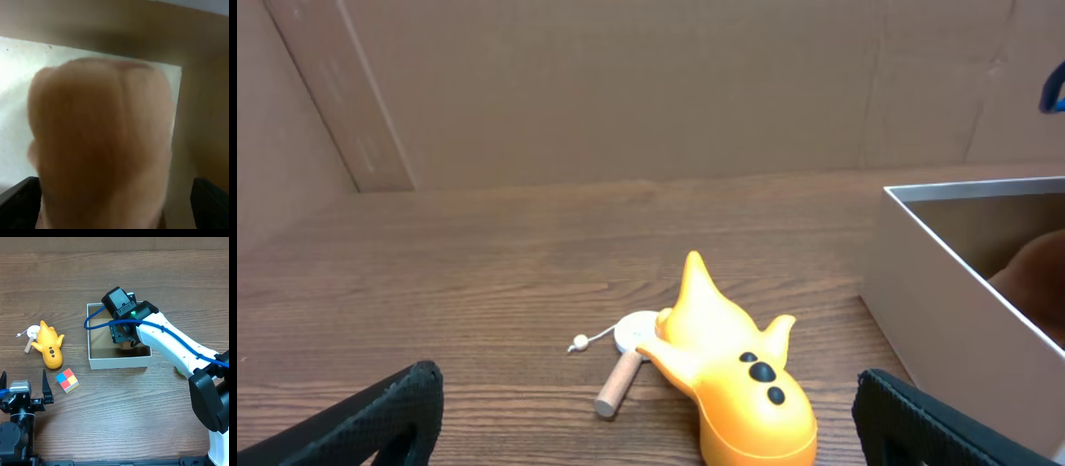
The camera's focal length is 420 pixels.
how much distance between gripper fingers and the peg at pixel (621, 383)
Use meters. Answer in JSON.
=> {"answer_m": 0.203}
